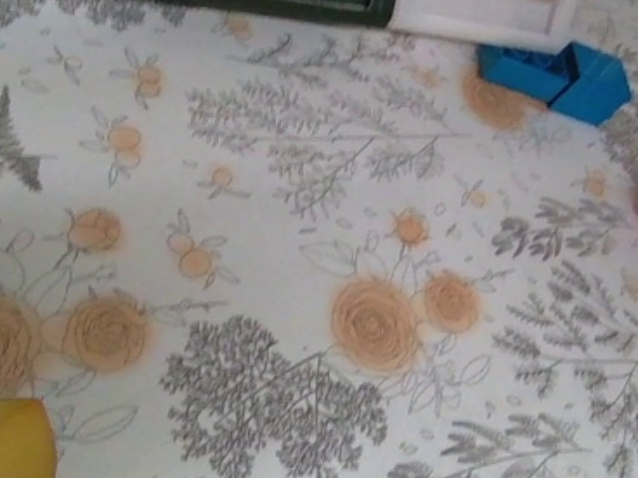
Does pixel x=68, y=160 sit beyond the 600 mm mark from the camera? Reply YES or NO. NO
Could you check which is nearer to the camera, pixel x=104, y=47 or pixel x=559, y=269? pixel x=104, y=47
What distance is pixel x=484, y=32 from the camera at? roughly 360 mm
Check: pixel x=19, y=4 nearer than 670 mm to camera? Reply YES or NO. YES
Given 650 mm, is pixel x=252, y=71 nearer the camera than that? Reply YES or NO. YES
From the camera, how far is pixel x=500, y=432? roughly 282 mm
